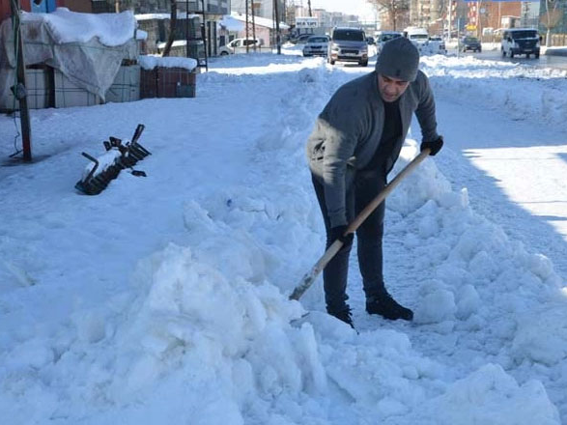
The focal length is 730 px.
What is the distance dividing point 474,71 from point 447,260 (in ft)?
67.8

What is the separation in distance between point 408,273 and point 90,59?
11.0 m

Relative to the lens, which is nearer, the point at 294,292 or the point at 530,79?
the point at 294,292

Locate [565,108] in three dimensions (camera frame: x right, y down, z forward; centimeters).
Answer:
(473, -174, 1234)

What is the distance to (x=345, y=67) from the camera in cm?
3084

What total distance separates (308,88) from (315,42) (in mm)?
25287

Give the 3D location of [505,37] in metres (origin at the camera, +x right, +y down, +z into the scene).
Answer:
(12.52, -9.88, 41.50)

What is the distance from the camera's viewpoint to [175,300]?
329 centimetres

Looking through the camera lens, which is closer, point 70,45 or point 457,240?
point 457,240

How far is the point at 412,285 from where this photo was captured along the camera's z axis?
5087 mm

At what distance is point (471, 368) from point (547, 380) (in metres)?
0.37

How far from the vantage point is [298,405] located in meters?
3.16

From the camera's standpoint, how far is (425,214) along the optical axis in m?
6.46

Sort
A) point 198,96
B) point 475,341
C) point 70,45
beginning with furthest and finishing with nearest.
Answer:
point 198,96 > point 70,45 > point 475,341

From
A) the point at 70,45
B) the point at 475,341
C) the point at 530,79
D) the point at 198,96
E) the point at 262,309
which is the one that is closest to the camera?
the point at 262,309

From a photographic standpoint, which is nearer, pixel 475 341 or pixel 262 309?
pixel 262 309

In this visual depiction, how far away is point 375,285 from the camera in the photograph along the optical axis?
14.9 feet

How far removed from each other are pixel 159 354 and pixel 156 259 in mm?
584

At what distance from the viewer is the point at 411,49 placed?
3.74 m

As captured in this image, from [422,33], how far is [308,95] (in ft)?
126

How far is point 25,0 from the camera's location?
54.5 feet

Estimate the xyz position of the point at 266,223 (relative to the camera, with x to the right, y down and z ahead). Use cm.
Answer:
(-14, 9, 600)

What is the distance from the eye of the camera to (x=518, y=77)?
2204 centimetres
